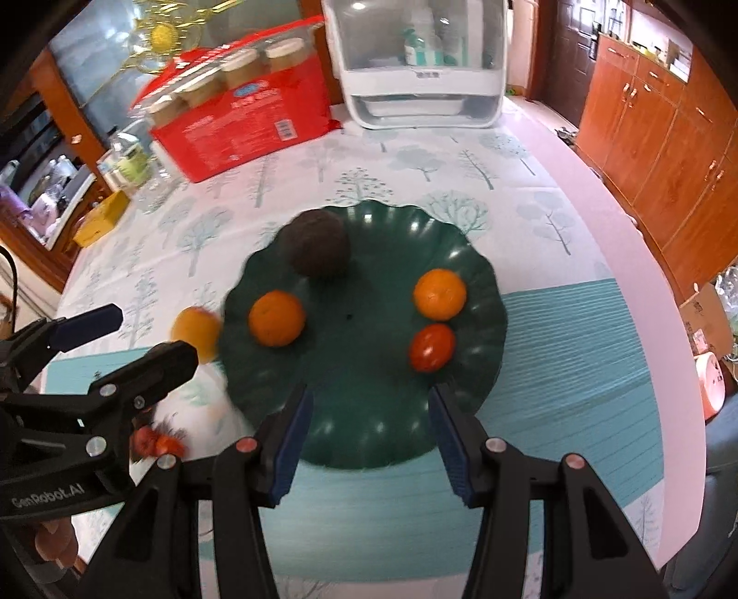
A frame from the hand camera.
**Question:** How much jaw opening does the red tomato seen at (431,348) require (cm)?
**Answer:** 3.2 cm

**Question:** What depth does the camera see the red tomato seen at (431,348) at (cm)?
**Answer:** 19.1 cm

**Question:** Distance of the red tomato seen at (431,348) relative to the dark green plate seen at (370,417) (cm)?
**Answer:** 6.7 cm

